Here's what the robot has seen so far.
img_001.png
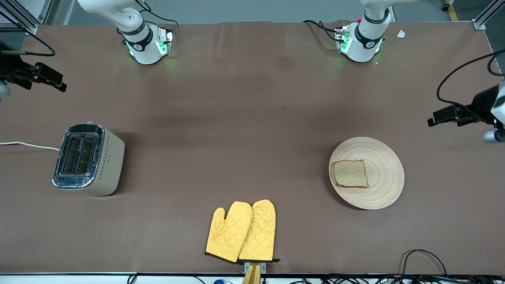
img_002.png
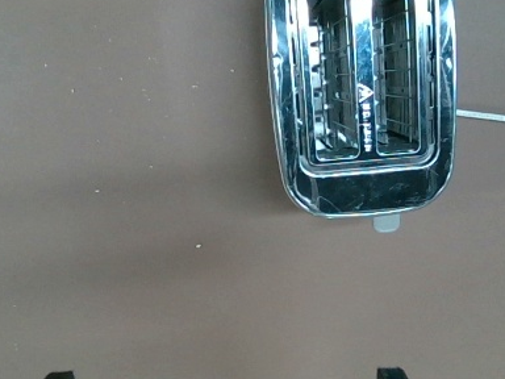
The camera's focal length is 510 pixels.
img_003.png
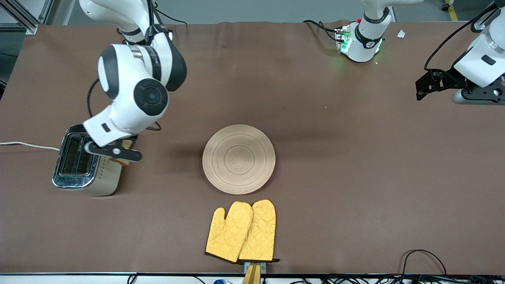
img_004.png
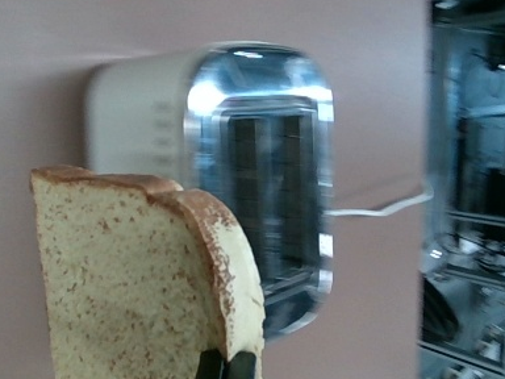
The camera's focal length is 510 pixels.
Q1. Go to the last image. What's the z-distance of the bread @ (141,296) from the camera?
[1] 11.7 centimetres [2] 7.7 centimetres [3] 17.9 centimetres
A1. 3

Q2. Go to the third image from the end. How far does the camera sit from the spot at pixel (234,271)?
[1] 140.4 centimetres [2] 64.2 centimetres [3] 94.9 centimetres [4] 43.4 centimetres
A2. 2

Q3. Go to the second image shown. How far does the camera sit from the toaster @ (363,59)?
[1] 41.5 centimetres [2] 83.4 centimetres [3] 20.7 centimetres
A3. 1

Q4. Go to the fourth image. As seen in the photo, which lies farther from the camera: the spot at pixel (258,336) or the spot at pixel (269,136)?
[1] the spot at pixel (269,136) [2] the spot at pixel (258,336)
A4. 1

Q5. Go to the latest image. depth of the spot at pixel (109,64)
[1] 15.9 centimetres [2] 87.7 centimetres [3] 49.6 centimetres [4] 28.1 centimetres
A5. 3

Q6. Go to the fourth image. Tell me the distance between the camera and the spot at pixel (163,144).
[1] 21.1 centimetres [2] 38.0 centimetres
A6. 2

